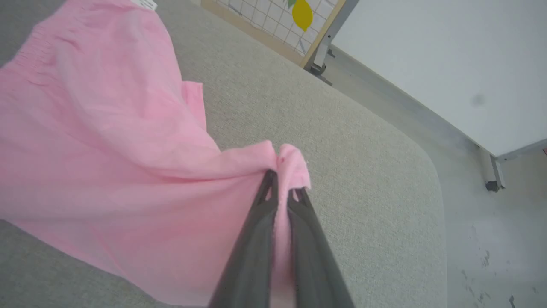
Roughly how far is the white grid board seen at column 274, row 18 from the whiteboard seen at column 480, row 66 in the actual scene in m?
roughly 0.831 metres
